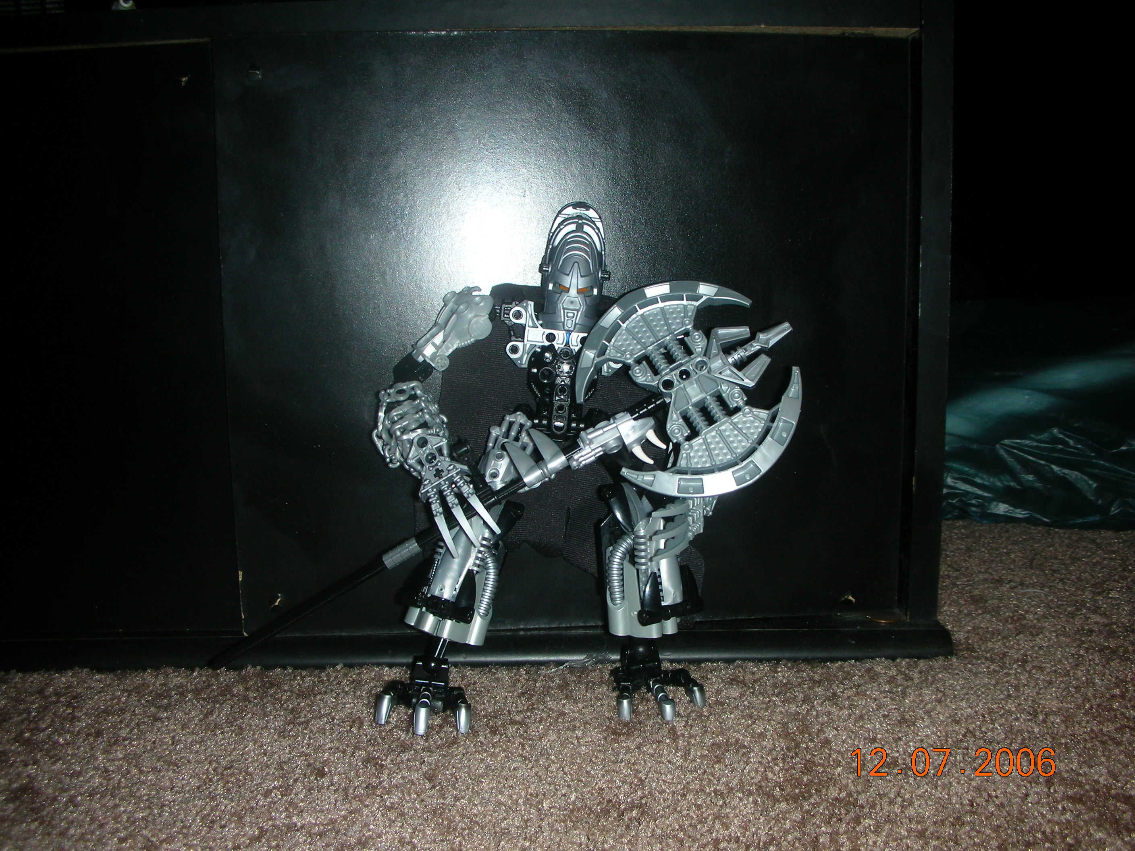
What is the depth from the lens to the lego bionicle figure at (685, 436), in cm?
51.5
